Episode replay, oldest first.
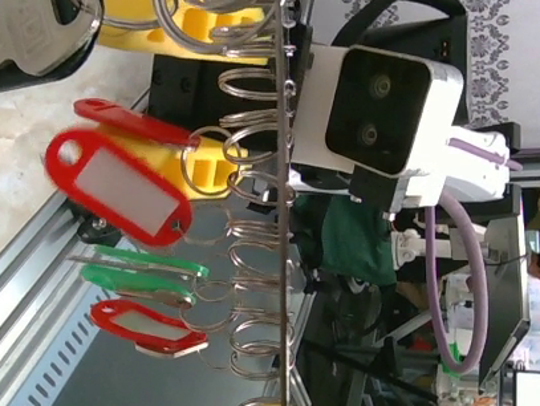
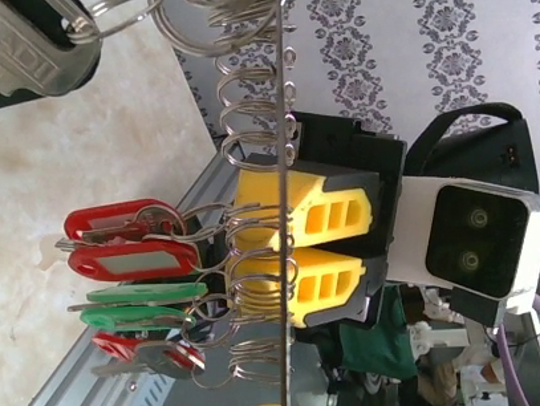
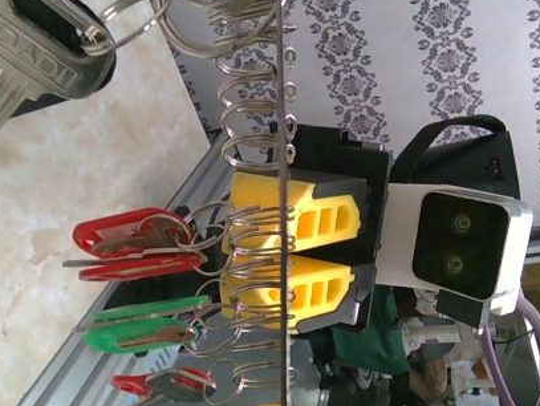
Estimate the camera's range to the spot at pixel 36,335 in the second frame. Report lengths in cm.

41 centimeters

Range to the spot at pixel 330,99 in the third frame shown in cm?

77 centimeters

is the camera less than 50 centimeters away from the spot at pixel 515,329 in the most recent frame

No

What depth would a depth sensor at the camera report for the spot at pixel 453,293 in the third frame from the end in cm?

352 centimeters

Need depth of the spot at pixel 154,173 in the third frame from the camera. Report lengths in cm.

62 centimeters

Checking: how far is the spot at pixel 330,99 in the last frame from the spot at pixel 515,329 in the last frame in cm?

53 centimeters

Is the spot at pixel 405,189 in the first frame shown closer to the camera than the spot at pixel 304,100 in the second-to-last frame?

Yes

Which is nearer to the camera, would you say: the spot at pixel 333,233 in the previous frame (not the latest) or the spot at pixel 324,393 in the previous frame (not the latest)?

The spot at pixel 333,233 in the previous frame (not the latest)

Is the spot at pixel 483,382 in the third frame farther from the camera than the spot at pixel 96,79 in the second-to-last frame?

Yes

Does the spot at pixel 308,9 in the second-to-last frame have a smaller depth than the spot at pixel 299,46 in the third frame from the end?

No

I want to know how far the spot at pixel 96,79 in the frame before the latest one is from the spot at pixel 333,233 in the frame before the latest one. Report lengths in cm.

42 centimeters

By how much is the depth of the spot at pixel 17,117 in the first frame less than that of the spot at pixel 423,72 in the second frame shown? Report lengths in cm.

29 centimeters

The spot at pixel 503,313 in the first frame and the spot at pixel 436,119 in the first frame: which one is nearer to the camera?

The spot at pixel 436,119 in the first frame

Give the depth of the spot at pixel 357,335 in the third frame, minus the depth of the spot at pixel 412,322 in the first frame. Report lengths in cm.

-227 centimeters

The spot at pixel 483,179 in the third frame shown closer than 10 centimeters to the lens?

No

